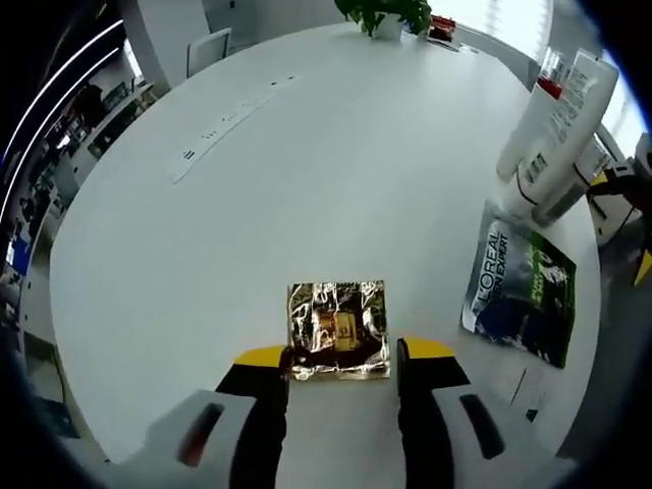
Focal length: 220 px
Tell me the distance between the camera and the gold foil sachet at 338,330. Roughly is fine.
127 mm

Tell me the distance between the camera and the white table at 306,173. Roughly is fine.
186 mm

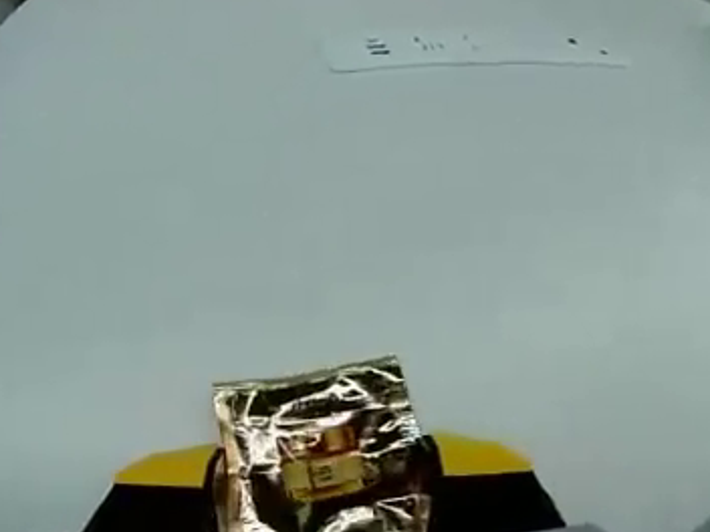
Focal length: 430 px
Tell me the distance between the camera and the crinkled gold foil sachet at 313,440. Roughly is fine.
116 mm

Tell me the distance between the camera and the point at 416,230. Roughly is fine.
180 mm

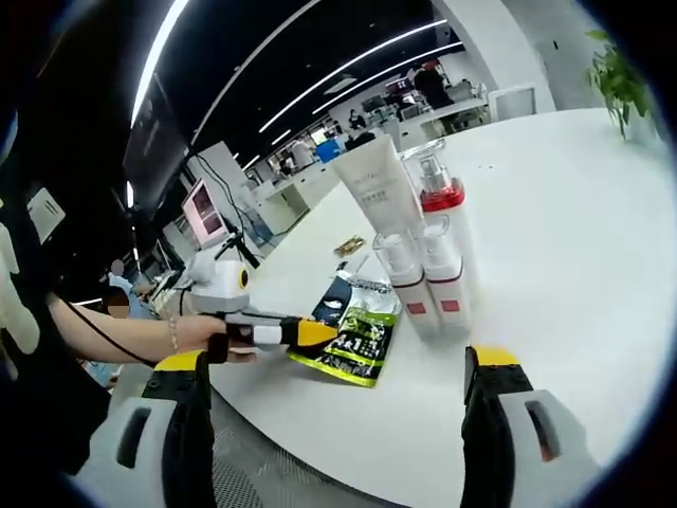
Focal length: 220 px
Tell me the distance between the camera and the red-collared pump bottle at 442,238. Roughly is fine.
141 mm

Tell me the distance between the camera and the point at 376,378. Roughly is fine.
202 mm

